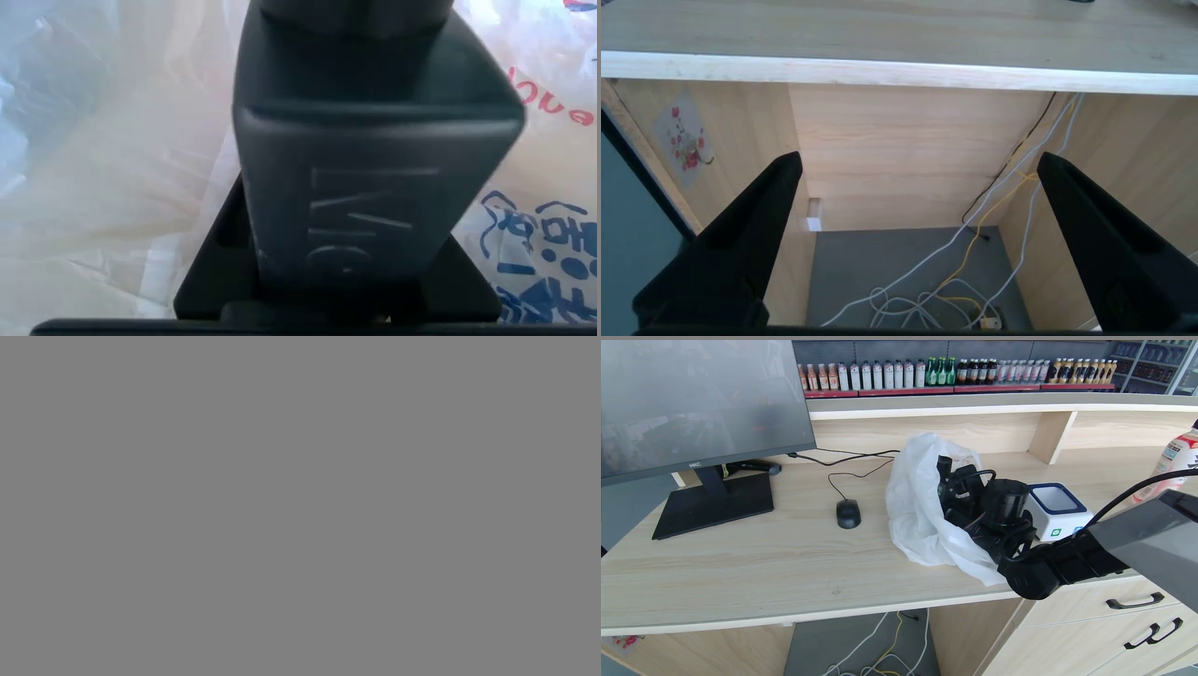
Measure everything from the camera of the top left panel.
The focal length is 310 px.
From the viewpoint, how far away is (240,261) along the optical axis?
73 millimetres

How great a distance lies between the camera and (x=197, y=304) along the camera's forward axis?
0.065 meters

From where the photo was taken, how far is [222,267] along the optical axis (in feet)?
0.237
